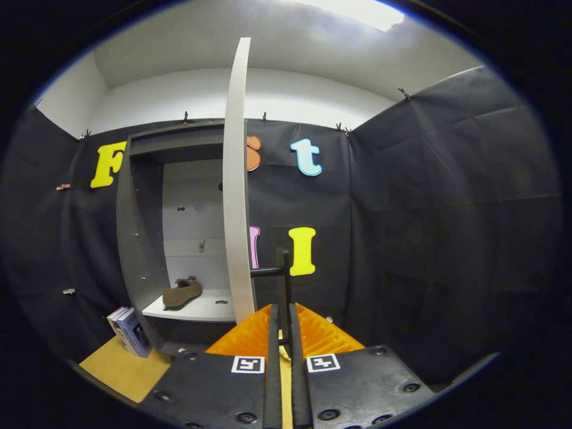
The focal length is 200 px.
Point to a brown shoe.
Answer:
(182, 293)

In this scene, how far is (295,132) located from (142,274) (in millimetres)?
1229

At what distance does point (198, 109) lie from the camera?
37.85 inches

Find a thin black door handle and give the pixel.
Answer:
(285, 280)

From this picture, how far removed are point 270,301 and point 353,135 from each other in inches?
56.23

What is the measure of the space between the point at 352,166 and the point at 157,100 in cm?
149.4

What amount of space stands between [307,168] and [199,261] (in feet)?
2.855

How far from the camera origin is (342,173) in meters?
1.268

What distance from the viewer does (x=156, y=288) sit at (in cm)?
51.1

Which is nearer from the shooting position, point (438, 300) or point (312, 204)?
point (438, 300)

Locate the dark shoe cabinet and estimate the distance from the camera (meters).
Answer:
(139, 226), 0.479 meters

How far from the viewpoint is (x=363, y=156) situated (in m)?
1.224

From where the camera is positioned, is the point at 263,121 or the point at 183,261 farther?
the point at 263,121

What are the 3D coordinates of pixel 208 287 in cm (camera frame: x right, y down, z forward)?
(-30.3, 32.5, 67.1)

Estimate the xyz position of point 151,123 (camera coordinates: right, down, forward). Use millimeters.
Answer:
(-775, -622, 819)

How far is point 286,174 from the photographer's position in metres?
1.150

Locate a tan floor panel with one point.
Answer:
[125,370]

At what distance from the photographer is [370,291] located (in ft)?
3.631

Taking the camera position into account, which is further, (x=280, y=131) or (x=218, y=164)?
(x=280, y=131)

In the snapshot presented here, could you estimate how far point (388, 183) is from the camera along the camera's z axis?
1.014m

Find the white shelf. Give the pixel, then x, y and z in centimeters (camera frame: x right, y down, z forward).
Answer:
[208,310], at (-21.4, 30.3, 45.1)

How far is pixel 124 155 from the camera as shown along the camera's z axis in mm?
394
